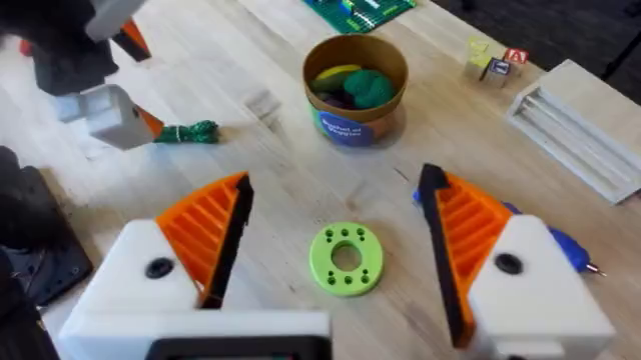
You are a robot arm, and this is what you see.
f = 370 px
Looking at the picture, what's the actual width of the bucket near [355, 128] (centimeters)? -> Somewhere near 13.5 cm.
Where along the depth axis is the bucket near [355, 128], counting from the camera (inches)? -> I'd say 18.8 in.
